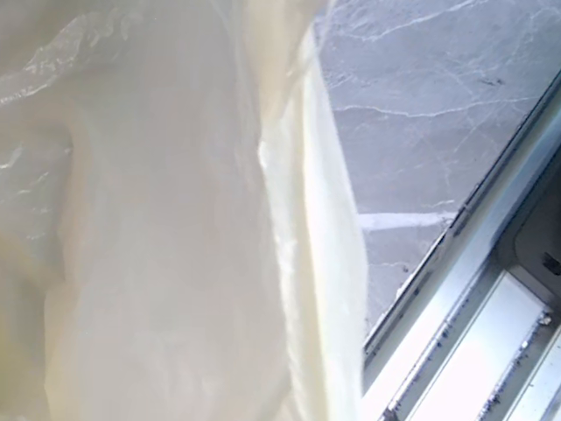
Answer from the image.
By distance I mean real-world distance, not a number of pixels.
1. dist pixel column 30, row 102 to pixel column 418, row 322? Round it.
20 cm
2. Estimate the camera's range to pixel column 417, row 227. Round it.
32 cm
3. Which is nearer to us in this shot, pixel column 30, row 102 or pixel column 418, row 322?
Pixel column 30, row 102
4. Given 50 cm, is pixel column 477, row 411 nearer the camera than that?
Yep
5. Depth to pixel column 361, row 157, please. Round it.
32 cm
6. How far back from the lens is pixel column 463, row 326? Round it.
32 cm
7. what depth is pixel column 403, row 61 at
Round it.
34 cm
